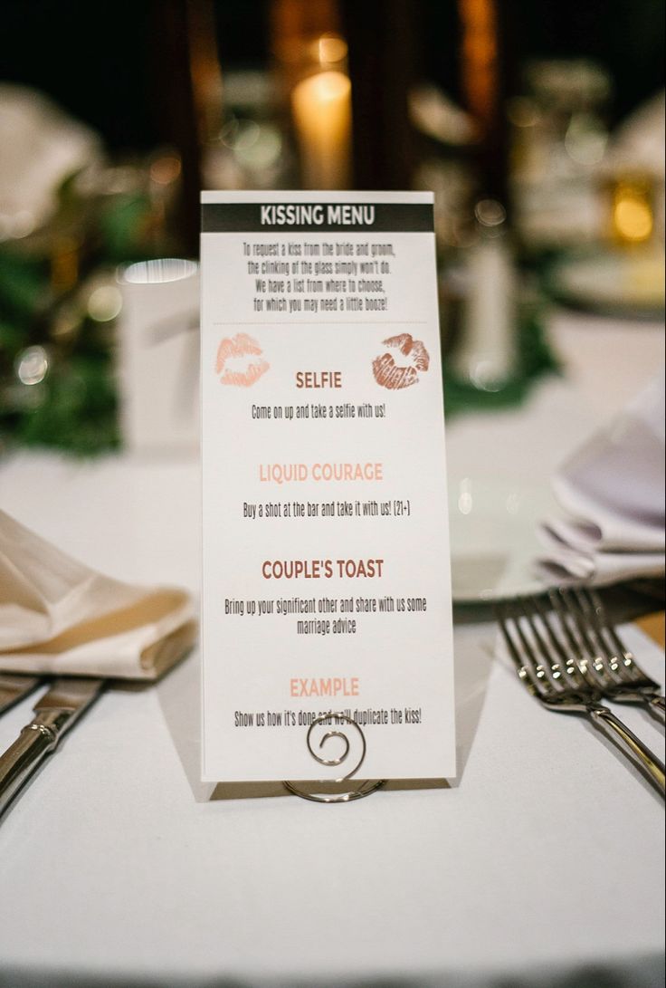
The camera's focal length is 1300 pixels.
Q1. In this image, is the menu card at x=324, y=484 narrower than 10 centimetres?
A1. Yes.

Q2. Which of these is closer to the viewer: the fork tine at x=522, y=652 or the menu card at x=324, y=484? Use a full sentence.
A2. Comparing the fork tine at x=522, y=652 with the menu card at x=324, y=484, the nearer to the camera is the menu card.

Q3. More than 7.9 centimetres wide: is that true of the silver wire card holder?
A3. No.

